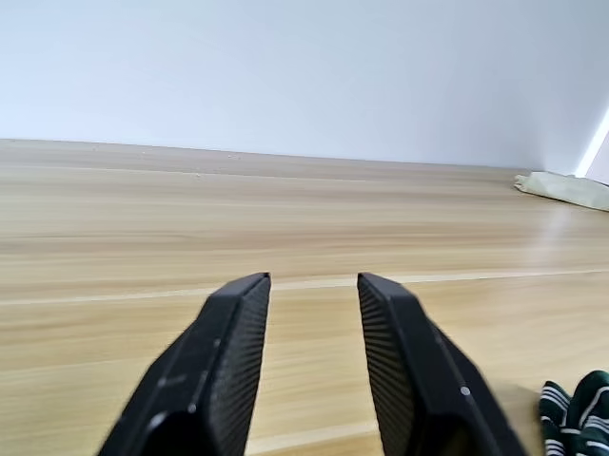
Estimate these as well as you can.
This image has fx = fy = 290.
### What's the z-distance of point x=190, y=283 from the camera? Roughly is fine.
I'd say 0.23 m.

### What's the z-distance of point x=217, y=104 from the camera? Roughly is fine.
I'd say 0.51 m.

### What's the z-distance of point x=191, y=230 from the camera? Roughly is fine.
I'd say 0.31 m.

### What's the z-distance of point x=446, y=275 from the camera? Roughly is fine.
I'd say 0.29 m.

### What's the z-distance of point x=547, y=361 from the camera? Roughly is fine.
I'd say 0.20 m.

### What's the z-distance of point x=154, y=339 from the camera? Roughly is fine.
I'd say 0.18 m.

